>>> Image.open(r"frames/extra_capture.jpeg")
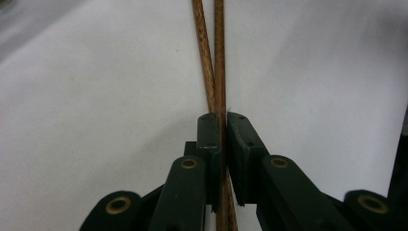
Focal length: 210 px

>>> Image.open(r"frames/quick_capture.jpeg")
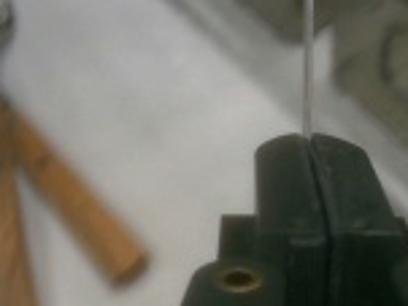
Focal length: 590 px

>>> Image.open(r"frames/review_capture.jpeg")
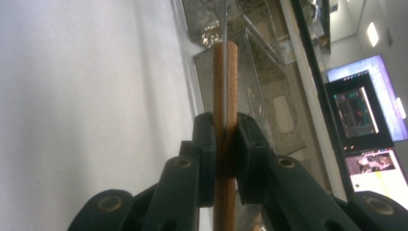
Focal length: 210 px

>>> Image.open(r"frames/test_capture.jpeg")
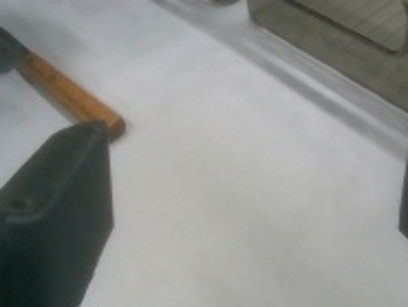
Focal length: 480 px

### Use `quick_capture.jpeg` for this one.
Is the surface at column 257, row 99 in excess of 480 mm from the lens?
no

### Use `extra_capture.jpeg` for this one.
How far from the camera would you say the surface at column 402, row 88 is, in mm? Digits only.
156

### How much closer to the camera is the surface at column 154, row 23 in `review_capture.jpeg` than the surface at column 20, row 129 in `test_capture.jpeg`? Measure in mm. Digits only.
42

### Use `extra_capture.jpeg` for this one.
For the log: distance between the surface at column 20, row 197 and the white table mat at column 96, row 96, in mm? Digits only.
55

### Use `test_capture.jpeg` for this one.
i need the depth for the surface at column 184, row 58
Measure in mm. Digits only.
285

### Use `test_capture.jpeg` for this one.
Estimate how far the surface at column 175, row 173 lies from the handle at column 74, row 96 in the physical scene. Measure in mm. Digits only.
77

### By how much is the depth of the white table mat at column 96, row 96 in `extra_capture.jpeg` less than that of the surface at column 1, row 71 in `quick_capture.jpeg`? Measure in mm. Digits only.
173

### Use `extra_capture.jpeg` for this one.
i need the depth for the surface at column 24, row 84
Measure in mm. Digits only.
105

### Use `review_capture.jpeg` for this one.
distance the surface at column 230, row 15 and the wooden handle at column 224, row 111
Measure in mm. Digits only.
210

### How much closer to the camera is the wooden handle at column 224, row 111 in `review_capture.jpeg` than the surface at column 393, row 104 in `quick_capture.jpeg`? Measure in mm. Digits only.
136

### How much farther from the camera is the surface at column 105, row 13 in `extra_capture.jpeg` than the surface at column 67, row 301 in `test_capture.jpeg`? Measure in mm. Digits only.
51

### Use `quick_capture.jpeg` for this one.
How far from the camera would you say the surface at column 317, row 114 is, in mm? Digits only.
244

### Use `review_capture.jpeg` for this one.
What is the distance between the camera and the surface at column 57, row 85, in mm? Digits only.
126

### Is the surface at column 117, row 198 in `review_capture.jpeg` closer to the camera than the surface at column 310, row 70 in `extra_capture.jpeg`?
yes

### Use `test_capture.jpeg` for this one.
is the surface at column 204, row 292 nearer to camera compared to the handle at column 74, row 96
yes

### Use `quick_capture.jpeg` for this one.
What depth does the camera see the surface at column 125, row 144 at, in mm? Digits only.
251

